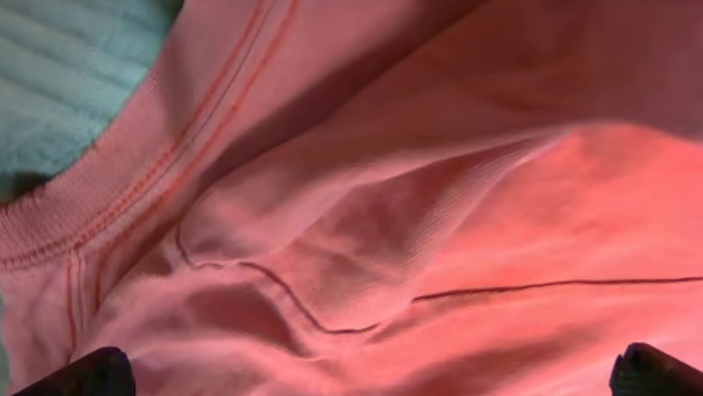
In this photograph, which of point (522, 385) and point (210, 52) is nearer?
point (210, 52)

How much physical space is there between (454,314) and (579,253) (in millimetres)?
42

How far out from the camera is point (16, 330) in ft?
0.512

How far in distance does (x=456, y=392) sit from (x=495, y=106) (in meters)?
0.101

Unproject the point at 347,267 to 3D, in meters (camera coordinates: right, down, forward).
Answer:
(-0.001, 0.019, 0.143)

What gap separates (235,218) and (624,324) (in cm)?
13.2

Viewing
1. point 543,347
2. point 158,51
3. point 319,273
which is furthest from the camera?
point 543,347

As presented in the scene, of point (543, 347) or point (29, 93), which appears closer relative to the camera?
point (29, 93)

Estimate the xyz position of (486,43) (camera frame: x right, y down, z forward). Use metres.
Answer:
(0.033, -0.038, 0.124)

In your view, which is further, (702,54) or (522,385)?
(522,385)

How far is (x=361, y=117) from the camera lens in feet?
0.420

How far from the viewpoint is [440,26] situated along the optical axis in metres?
0.124

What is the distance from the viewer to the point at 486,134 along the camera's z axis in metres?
0.125

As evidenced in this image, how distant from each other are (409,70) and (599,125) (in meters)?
0.052

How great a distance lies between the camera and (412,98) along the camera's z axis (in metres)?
0.127

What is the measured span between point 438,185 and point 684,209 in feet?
0.255

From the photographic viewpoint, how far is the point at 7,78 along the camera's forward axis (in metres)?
0.123

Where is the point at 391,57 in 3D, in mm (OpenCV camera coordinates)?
(10, -35, 127)

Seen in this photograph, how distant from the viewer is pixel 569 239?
0.148 metres

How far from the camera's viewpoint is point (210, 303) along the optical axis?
0.485 ft

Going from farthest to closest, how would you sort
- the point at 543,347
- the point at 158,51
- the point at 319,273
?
the point at 543,347 > the point at 319,273 > the point at 158,51

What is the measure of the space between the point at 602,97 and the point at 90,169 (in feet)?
0.432

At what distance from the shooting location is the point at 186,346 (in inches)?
5.97
